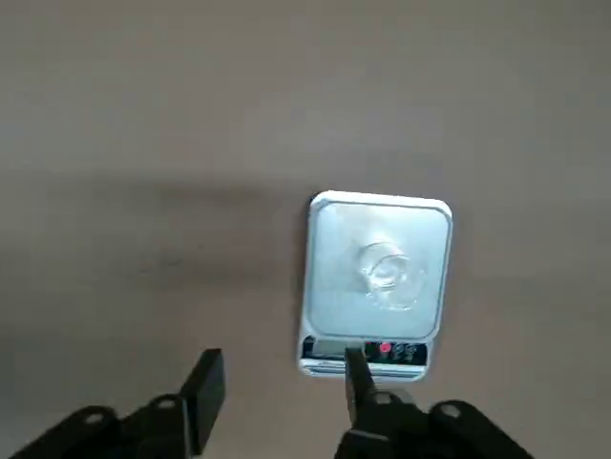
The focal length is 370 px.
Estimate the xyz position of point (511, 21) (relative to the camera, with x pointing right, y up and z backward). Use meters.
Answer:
(0.204, 0.210, -0.367)

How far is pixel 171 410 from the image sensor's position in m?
0.103

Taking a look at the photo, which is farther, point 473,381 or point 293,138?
point 473,381

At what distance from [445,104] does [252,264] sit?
26.2 cm

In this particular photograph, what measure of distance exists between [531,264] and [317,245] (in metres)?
0.245

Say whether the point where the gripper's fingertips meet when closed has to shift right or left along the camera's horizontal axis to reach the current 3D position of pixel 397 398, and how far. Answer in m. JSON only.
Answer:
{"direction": "right", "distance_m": 0.035}

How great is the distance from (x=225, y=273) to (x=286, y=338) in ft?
0.328

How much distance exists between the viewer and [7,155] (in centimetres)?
37.4

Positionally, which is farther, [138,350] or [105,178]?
[138,350]

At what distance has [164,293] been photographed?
404mm

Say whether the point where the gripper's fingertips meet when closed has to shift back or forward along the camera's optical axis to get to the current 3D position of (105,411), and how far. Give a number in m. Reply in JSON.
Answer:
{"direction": "back", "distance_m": 0.052}

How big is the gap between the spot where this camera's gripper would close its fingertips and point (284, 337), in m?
0.269

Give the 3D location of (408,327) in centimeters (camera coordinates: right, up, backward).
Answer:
(10.6, -10.1, -38.7)

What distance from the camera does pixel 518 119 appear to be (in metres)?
0.383

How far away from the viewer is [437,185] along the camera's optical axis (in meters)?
0.392

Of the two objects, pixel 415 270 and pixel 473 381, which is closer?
pixel 415 270

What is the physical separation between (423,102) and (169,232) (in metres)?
0.298

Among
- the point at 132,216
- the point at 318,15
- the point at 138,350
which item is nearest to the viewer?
the point at 318,15

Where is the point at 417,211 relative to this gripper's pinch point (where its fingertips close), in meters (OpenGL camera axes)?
(0.117, 0.074, -0.207)

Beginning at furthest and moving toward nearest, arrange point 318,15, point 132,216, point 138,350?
point 138,350 > point 132,216 > point 318,15

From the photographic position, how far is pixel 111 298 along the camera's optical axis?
0.403 meters

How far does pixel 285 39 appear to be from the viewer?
363mm

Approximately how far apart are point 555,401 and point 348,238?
1.084 feet

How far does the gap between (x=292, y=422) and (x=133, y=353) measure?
0.200 meters

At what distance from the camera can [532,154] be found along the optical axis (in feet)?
1.277

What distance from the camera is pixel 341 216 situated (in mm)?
363

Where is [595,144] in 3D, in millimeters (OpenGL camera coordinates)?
(306, 92, -390)
